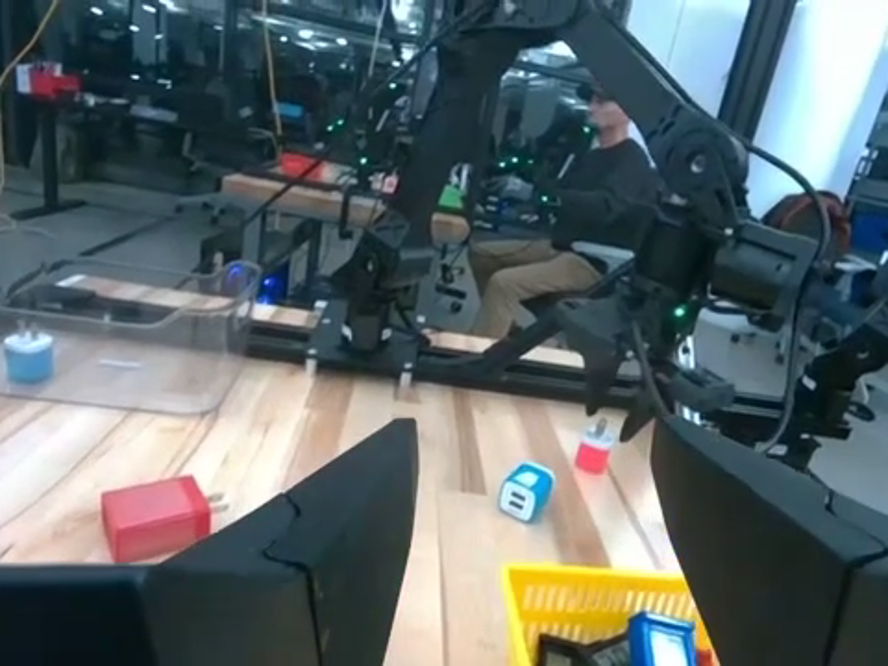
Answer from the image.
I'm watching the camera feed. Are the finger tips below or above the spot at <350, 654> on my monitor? above
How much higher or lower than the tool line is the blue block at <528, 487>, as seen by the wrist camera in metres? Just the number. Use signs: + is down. 0.224
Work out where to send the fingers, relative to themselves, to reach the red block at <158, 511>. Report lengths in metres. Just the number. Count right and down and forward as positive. -0.222, 0.178, 0.223
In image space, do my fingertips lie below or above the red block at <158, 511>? above
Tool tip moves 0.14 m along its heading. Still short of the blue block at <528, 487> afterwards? yes
